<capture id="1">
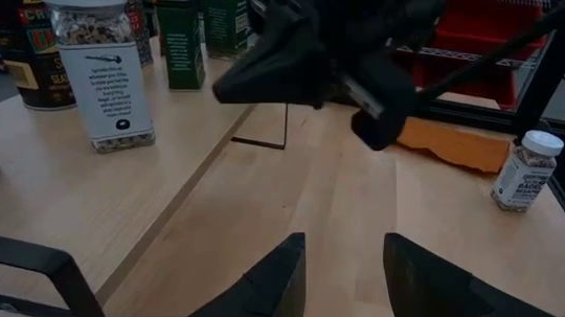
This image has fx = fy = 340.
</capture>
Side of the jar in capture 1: right.
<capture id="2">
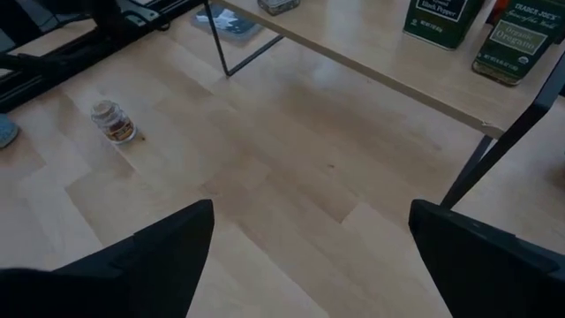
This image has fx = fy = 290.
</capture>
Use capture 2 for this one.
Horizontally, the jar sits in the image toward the left.
